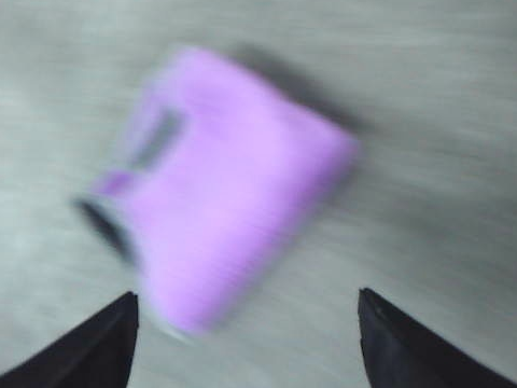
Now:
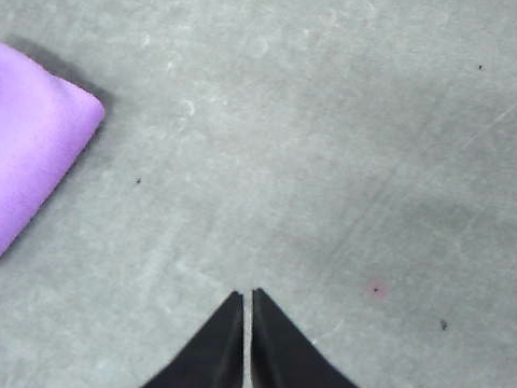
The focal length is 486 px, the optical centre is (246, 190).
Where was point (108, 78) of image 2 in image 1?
[354, 97]
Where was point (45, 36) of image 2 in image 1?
[275, 41]
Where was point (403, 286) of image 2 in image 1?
out of view
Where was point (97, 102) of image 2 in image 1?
[344, 138]
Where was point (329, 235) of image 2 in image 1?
out of view
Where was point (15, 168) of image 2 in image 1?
[237, 222]
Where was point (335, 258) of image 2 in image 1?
out of view
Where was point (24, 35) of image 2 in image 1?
[250, 41]
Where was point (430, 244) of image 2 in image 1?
out of view
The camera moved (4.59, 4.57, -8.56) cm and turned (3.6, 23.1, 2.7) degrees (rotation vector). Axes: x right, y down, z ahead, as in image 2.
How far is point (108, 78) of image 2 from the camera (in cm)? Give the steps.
Same point in image 1: (354, 97)
Lens distortion: small
Without the rotation = (354, 97) rotated by (-3.6, -23.1, -2.7) degrees = (151, 129)
Shift in y = 129 - 78 = 51 px
Pixels from centre = 129 - 190 = -61 px
Depth = (focal length * move down - pixels from centre * move ahead) / shift = (486 * 4.57 - (-61) * (-8.56)) / 51 = (2221.02 - 522.16) / 51 = 1698.86 / 51 = 33.3 cm
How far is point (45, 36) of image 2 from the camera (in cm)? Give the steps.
Same point in image 1: (275, 41)
Lens distortion: small
Without the rotation = (275, 41) rotated by (-3.6, -23.1, -2.7) degrees = (67, 70)
Shift in y = 70 - 36 = 34 px
Pixels from centre = 70 - 190 = -120 px
Depth = (focal length * move down - pixels from centre * move ahead) / shift = (486 * 4.57 - (-120) * (-8.56)) / 34 = (2221.02 - 1027.2) / 34 = 1193.82 / 34 = 35.1 cm
